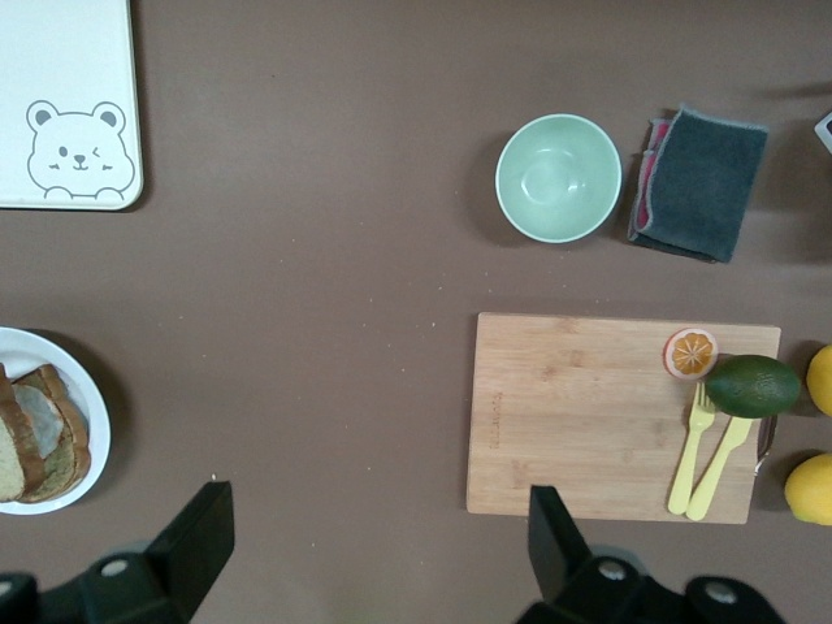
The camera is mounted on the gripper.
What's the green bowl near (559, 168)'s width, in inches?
About 4.7 in
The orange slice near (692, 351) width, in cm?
About 5.6 cm
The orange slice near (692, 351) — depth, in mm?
About 542 mm
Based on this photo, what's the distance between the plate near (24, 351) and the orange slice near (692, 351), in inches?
About 28.8 in
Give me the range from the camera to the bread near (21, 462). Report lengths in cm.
About 51.9 cm
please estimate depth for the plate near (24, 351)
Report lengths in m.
About 0.550 m
